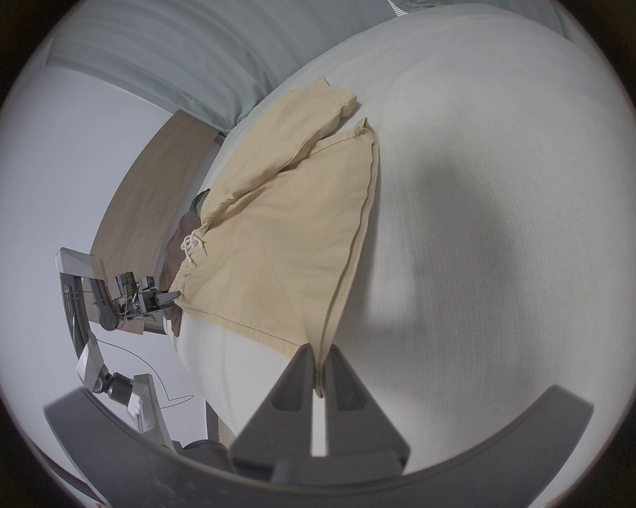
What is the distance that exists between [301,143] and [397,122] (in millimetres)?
120

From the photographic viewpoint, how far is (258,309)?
168mm

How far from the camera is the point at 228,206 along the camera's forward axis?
0.951 ft

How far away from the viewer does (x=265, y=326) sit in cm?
15.7

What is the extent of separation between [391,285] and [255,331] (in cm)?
14.2

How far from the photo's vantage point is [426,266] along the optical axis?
0.316ft

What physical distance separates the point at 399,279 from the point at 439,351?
0.050 metres

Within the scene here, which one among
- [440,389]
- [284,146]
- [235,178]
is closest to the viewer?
[440,389]

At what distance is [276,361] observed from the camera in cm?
14.9

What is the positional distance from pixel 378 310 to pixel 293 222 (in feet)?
0.380

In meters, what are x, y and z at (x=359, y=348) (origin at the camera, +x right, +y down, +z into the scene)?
(0.029, 0.064, 0.107)

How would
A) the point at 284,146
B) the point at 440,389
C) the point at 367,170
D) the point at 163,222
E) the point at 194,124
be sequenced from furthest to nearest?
the point at 194,124 > the point at 163,222 > the point at 284,146 > the point at 367,170 > the point at 440,389

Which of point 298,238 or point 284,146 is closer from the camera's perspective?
point 298,238

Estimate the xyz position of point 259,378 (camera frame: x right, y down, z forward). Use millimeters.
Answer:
(-62, 134, 156)

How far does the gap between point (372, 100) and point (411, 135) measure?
0.108 metres

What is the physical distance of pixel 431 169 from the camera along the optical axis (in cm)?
10.7

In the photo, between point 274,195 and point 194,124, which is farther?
point 194,124

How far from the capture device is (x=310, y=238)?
0.153 meters

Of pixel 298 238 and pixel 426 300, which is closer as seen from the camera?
pixel 426 300

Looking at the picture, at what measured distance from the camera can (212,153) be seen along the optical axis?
1063 millimetres

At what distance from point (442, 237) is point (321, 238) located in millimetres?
90

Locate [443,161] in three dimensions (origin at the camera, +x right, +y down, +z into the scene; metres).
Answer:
(0.095, -0.071, 0.102)

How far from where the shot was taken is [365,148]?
5.88 inches
